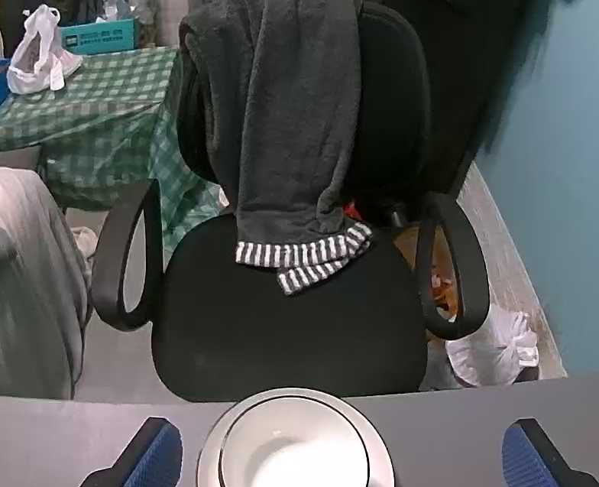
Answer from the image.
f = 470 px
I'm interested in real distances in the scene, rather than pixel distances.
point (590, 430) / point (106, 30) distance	197.9 centimeters.
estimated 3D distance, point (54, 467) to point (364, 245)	65.6 centimeters.
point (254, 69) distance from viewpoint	74.2 centimeters.
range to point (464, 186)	127.9 centimeters.
